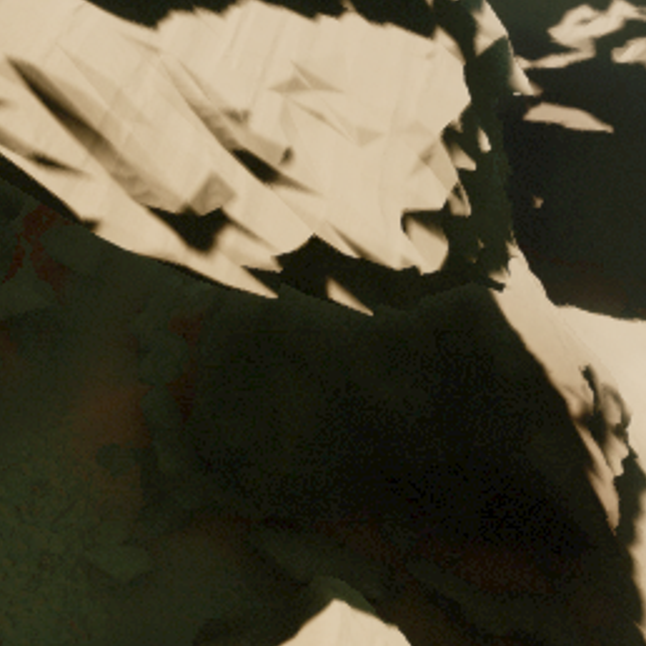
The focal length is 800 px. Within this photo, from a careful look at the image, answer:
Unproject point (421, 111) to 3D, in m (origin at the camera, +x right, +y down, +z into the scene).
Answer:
(2.21, -4.75, 17.18)

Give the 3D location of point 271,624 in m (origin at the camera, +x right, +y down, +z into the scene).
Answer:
(-0.95, 5.58, 17.25)

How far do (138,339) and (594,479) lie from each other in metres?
18.1

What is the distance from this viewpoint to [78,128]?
13.4 m

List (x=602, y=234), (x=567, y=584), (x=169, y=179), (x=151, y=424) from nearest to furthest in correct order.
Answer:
(x=169, y=179)
(x=151, y=424)
(x=567, y=584)
(x=602, y=234)

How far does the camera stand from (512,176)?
5738 centimetres

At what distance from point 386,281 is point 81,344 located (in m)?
19.3

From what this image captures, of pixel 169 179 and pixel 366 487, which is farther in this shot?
pixel 366 487

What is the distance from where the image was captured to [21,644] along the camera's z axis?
2231 centimetres

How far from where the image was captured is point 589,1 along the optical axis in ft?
183

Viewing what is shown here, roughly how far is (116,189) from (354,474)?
18.1m

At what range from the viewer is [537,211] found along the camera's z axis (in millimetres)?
59442

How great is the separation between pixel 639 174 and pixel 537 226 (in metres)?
9.28

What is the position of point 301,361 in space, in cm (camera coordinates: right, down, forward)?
(-69, 107, 2874)

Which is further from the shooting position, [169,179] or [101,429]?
[101,429]

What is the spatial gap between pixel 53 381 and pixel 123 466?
477 centimetres

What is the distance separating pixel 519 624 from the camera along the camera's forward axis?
29.5 m

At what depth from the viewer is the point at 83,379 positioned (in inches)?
1216

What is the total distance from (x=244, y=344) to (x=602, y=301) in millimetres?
44132

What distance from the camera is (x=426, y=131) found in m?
17.1

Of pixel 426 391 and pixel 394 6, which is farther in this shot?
pixel 426 391

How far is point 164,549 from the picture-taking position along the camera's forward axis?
26.6 meters

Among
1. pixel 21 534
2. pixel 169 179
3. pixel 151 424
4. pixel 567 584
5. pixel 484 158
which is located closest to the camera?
pixel 169 179
